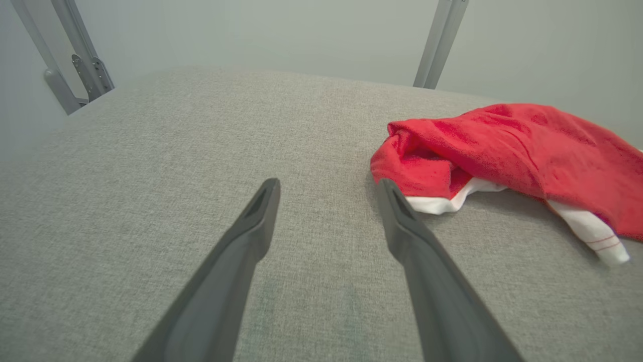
Find the real distance, not the image one, between point 212,21 and point 491,79. Measure in inches.
Answer: 28.0
Which is more close to camera, point 427,91 or point 491,79?
Answer: point 427,91
In this picture, how far from the camera is point 326,113? Measure in inches.
Answer: 10.9
Please tell me the depth of point 107,347 as seen from the camera. Measure in inches.
Answer: 4.5
depth of point 492,198
Measure in inches.
Answer: 7.7
Looking at this photo, what's the depth of point 212,21? Measure in inches.
Answer: 22.7
I want to know how far point 366,324 is from the camera. Measure in inches.
Answer: 5.2
